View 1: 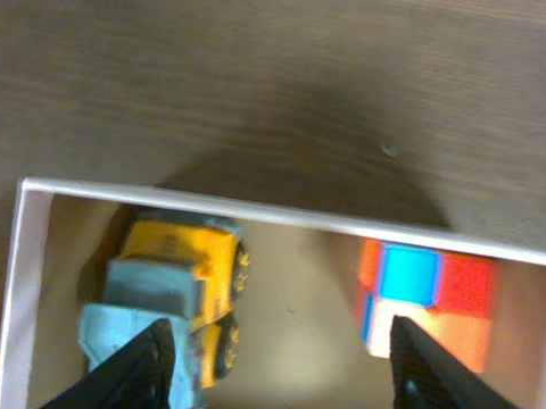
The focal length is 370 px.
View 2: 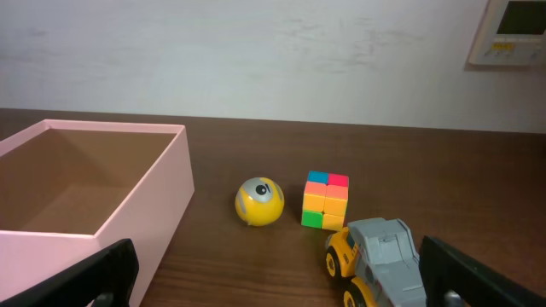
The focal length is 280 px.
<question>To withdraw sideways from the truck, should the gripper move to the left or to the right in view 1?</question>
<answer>right</answer>
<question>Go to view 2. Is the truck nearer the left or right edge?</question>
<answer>right</answer>
